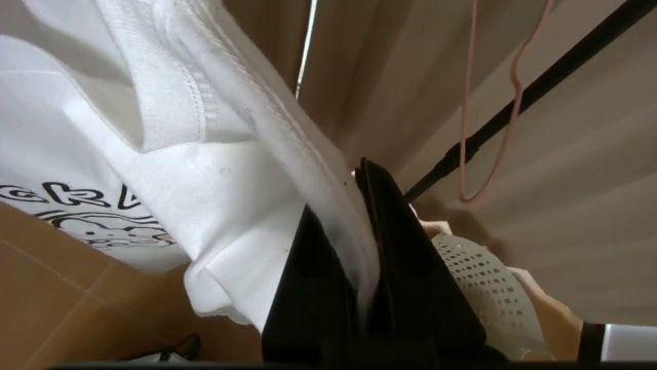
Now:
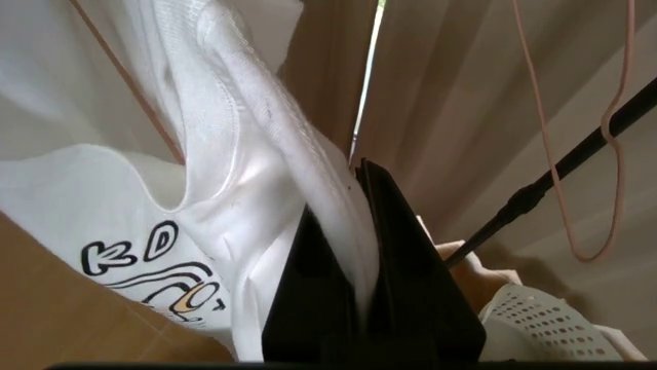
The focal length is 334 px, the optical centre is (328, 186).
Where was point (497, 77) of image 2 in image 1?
[443, 27]
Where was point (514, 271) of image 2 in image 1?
[446, 223]
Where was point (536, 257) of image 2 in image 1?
[465, 209]
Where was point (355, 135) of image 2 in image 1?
[299, 83]
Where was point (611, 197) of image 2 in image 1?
[534, 154]
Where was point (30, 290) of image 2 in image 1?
out of view
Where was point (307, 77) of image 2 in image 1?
[245, 14]
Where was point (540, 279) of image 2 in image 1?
[467, 229]
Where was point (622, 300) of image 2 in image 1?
[532, 246]
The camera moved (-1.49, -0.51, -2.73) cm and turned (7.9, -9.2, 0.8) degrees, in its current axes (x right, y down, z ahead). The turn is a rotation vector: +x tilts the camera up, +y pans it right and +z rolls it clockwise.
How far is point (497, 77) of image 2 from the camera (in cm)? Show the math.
Same point in image 1: (443, 27)
Lens distortion: small
Without the rotation = (443, 27) rotated by (-7.9, 9.2, -0.8) degrees = (496, 70)
Disparity in y = 70 - 77 = -7 px, too small to triangulate
Depth: about 66.2 cm
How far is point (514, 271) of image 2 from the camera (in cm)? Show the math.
Same point in image 1: (446, 223)
Lens distortion: small
Without the rotation = (446, 223) rotated by (-7.9, 9.2, -0.8) degrees = (516, 273)
Disparity in x = 516 - 514 = 2 px, too small to triangulate
Depth: about 119.5 cm
